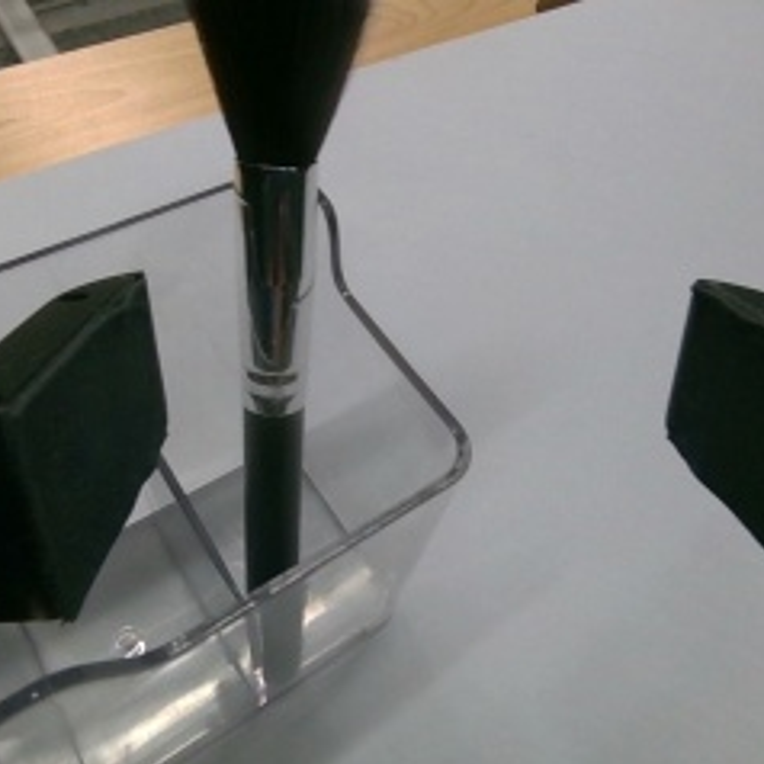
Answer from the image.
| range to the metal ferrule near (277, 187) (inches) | 4.3 |
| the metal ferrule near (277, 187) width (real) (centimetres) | 1.2 |
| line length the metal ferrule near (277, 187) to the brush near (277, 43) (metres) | 0.022 |
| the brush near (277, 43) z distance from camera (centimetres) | 9.4 |
